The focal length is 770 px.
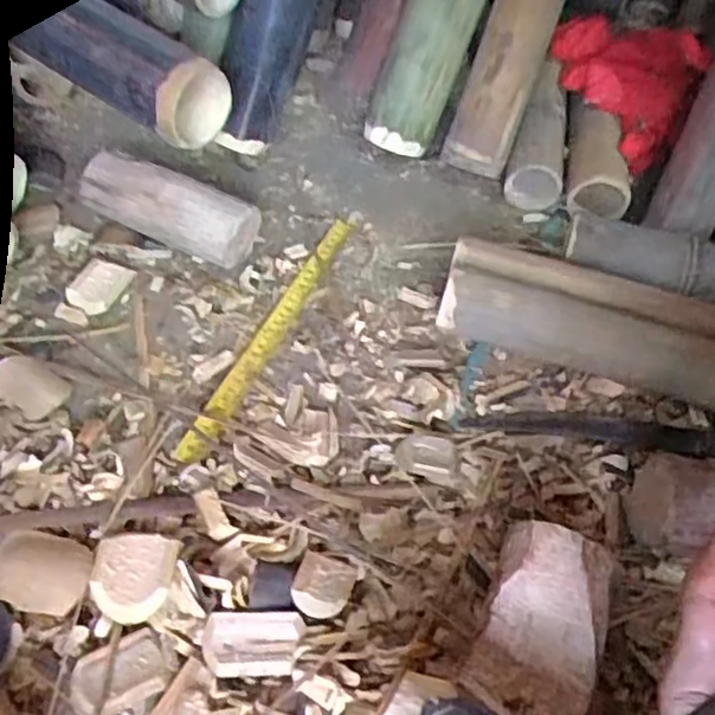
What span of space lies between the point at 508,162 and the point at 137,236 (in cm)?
35.9

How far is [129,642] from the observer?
44.5 centimetres

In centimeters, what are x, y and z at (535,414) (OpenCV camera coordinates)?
(13.7, 4.4, 59.0)

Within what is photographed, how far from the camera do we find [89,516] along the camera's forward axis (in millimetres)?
493

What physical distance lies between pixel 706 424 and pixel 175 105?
1.485 feet

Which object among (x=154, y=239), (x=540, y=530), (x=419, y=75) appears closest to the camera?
(x=540, y=530)

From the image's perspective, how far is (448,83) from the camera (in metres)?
0.751

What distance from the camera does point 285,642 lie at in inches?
17.62

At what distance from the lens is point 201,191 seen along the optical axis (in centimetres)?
63.1

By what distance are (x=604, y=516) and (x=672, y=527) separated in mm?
64

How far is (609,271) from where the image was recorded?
2.083ft

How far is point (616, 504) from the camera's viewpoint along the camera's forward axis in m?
0.540

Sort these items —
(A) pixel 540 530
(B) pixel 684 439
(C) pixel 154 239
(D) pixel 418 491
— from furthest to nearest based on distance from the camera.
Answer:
(C) pixel 154 239 → (B) pixel 684 439 → (D) pixel 418 491 → (A) pixel 540 530

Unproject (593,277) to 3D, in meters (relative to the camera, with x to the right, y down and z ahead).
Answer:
(0.192, -0.065, 0.624)

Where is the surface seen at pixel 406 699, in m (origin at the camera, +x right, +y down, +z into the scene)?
(0.021, 0.149, 0.334)

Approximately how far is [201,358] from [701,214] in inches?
18.60

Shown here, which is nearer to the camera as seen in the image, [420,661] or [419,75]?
[420,661]

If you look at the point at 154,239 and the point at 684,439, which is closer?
the point at 684,439

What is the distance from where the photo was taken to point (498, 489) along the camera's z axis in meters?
0.537

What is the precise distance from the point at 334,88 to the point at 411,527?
0.526m

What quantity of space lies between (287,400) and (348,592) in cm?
16.2

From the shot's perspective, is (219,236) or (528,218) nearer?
(219,236)

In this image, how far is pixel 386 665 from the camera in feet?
1.461
